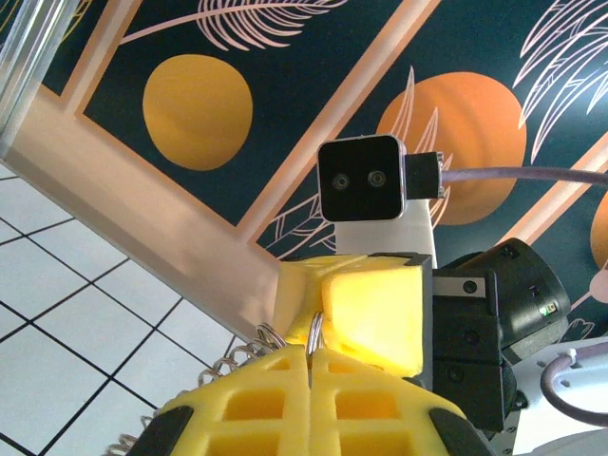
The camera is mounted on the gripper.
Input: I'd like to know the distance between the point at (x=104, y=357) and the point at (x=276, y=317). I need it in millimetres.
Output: 370 mm
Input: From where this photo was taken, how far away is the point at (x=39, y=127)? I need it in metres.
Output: 0.616 m
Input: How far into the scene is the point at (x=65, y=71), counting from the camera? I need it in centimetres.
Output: 58.9 cm
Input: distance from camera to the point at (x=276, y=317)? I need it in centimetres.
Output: 12.1 cm
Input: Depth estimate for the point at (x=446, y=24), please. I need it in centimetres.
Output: 52.3 cm
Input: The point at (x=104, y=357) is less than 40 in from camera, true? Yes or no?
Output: yes
